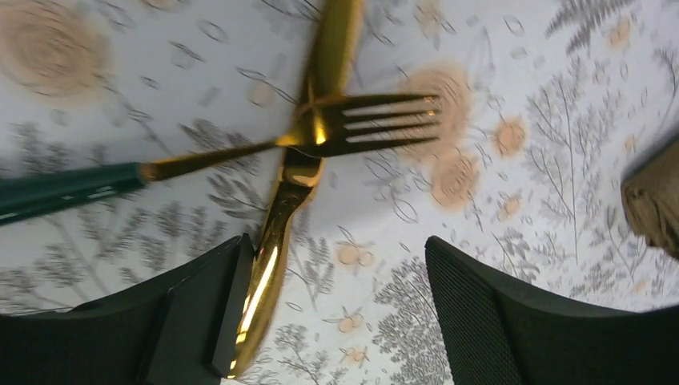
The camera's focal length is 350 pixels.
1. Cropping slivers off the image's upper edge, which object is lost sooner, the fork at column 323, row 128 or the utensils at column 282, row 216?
the fork
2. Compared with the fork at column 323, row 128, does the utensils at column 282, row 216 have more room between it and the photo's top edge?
yes
